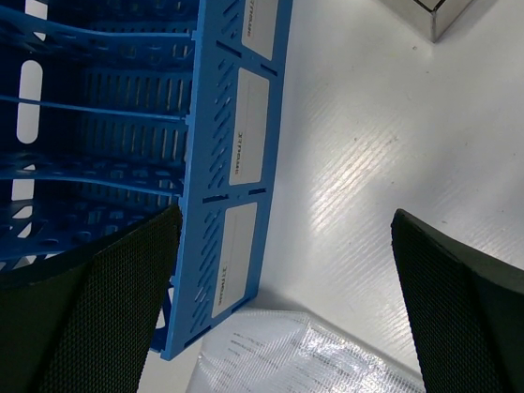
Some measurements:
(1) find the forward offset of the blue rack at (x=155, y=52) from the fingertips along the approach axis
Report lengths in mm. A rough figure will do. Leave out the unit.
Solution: 171
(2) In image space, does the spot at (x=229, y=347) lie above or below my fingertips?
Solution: below
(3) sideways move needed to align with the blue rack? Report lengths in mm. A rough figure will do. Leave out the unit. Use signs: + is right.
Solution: -109
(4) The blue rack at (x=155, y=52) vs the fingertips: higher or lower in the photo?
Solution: higher
